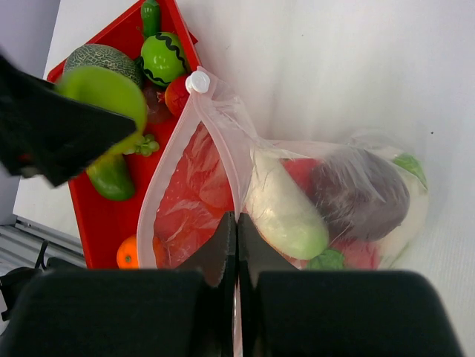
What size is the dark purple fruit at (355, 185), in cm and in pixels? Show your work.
Real size ≈ 9.5 cm
Endpoints: (337, 151), (382, 237)
Size in the image = √((382 - 337)² + (237 - 151)²) = 97 px
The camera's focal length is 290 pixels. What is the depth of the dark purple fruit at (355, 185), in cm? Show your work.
Distance = focal length × real size / size in the image = 290 × 9.5 / 97 = 28.4 cm
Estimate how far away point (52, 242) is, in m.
0.601
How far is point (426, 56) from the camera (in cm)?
37.1
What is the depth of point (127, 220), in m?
0.518
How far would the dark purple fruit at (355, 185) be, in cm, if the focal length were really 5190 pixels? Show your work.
Distance = focal length × real size / size in the image = 5190 × 9.5 / 97 = 508.3 cm
